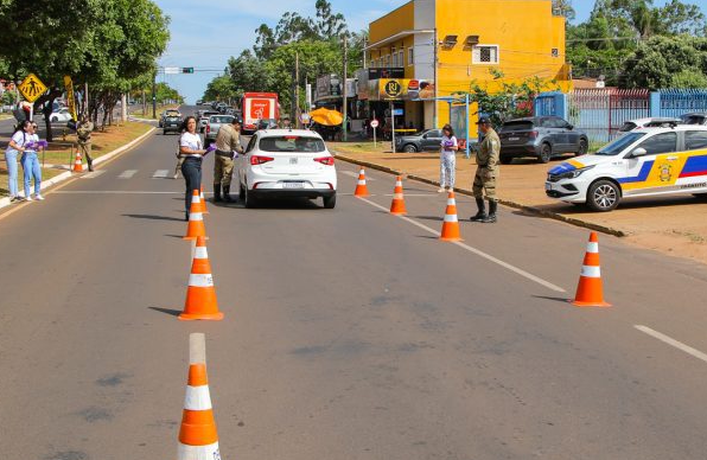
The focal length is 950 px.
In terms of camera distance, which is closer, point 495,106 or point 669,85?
point 495,106

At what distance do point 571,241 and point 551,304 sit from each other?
564 cm

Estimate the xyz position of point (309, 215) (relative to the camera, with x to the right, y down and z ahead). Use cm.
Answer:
(-84, -28, 1783)

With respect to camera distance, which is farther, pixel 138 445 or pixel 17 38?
pixel 17 38

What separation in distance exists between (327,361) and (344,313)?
5.69 feet

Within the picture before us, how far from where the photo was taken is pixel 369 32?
71222 millimetres

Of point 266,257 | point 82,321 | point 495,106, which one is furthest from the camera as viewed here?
point 495,106

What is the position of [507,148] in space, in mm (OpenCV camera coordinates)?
(5542, -2935, 34119)

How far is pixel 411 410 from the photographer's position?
5.85 meters

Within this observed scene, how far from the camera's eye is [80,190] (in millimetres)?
23796

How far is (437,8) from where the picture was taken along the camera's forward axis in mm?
55663

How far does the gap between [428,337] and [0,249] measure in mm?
7434

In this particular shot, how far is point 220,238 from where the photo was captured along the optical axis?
557 inches

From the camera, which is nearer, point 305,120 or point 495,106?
point 495,106

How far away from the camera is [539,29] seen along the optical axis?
2232 inches

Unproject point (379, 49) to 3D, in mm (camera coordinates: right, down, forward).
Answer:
(1871, -13264, 68934)

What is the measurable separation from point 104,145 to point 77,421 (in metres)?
46.2

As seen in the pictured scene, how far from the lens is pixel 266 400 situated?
6015 mm

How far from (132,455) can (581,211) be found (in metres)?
15.1

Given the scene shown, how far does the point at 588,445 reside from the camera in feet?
17.3

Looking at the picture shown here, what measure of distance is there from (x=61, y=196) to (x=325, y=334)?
15.7 metres

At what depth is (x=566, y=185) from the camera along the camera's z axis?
1843 centimetres

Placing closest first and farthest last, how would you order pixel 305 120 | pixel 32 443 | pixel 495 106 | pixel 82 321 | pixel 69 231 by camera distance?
1. pixel 32 443
2. pixel 82 321
3. pixel 69 231
4. pixel 495 106
5. pixel 305 120
